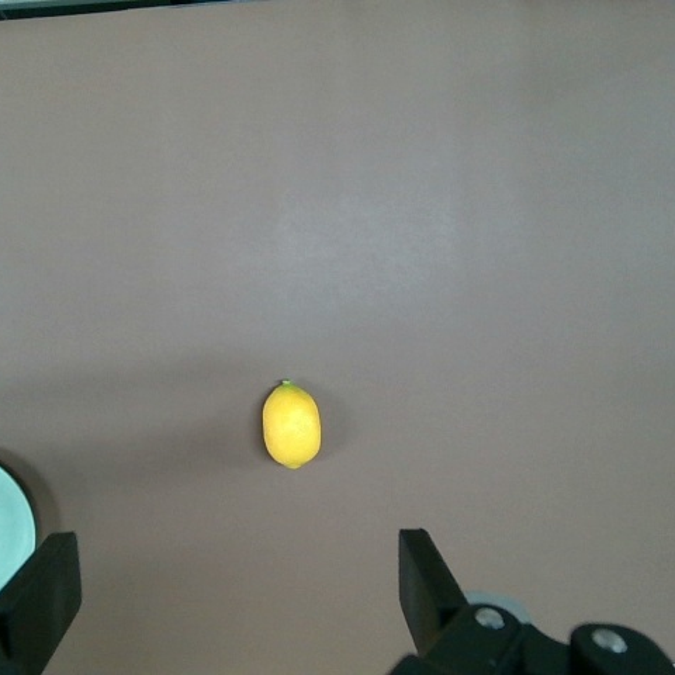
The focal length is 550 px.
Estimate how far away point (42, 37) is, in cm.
57.0
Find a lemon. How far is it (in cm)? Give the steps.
Location: (293, 435)
Edge pixels: (291, 383), (291, 467)
Span in pixels = 467 - 383 = 84 px
Real span ~ 8.9 cm
Depth = focal length * real span / span in pixels = 550 * 8.9 / 84 = 58.3 cm
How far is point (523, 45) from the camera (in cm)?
57.8
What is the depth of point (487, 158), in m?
0.588
